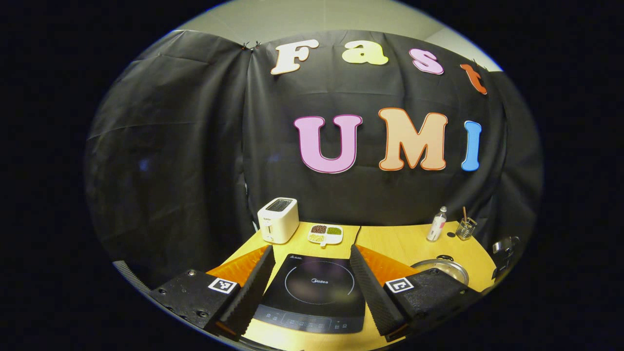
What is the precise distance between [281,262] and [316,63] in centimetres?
102.5

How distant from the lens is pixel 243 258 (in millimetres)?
112

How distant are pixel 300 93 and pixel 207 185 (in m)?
0.686

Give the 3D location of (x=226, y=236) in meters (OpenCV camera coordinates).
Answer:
(-0.514, 0.399, 0.777)

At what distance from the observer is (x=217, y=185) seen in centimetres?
71.5

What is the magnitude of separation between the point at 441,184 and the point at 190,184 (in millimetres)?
1175

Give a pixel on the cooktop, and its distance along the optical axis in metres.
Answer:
[317,292], 0.310 metres

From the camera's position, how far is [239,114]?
0.776 metres

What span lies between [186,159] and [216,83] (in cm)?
47.8

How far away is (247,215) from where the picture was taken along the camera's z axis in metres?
0.888

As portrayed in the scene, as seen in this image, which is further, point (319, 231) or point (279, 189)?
point (279, 189)

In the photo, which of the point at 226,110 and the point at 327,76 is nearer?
the point at 327,76

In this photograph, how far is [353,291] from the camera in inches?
12.04

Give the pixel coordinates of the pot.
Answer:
(441, 267)

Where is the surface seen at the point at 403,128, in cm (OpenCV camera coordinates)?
(38.1, -23.7, 54.2)

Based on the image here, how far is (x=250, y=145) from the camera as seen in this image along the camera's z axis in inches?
31.41

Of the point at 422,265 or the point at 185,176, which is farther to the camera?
the point at 185,176

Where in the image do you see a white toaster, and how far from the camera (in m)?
[278, 220], 0.570 m

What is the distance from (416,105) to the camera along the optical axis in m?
0.500

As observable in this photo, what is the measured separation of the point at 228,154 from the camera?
0.765 metres
